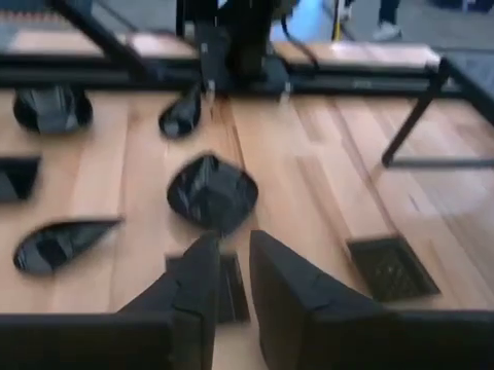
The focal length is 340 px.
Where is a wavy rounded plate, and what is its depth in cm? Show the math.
Position in the image: (210, 192)
Edge pixels: (179, 172), (247, 216)
Size in pixels = sqrt((247 - 179)^2 + (216 - 172)^2) = 81 px
Real size ≈ 8.0 cm
Distance from the camera = focal length * real size / size in pixels = 340 * 8.0 / 81 = 33.6 cm
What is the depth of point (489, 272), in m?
0.316
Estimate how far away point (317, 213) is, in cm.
34.8
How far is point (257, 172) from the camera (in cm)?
38.1
